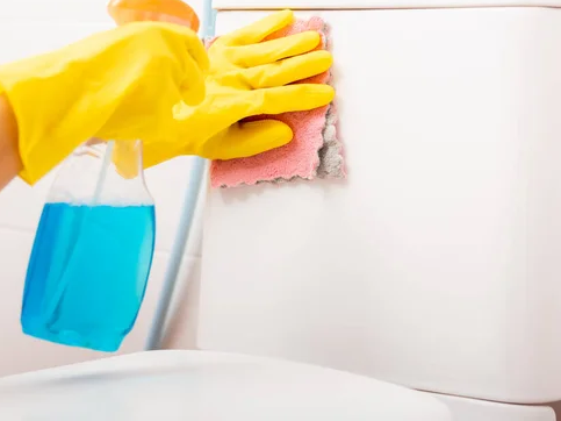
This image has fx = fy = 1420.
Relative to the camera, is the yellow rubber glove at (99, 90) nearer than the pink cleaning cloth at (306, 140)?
yes
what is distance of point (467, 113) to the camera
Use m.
1.113 metres
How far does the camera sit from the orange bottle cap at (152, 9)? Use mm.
1103 millimetres
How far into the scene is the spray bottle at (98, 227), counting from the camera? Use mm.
1095 millimetres
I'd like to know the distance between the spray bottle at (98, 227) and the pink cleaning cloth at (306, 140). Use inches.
7.9 inches
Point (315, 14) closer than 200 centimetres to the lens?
yes
